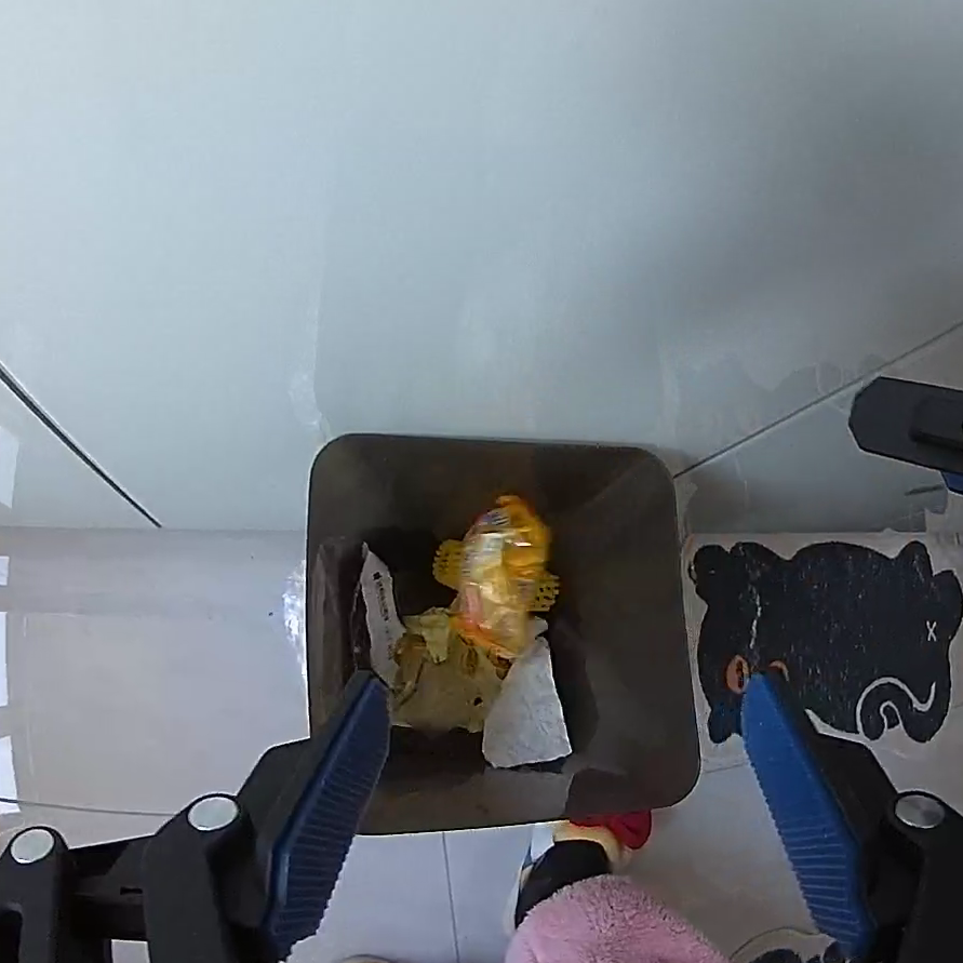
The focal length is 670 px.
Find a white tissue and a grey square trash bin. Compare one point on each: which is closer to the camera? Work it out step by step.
White tissue: pixel (527, 718), depth ≈ 47.4 cm
Grey square trash bin: pixel (634, 638), depth ≈ 40.2 cm
Compare the depths: 40.2 < 47.4
Closer to the camera: grey square trash bin
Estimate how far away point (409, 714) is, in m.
0.48
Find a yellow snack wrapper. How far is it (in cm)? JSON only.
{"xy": [498, 579], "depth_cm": 45.0}
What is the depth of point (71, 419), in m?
0.26
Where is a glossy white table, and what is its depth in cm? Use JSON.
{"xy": [460, 142], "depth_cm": 13.5}
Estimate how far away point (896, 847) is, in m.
0.07
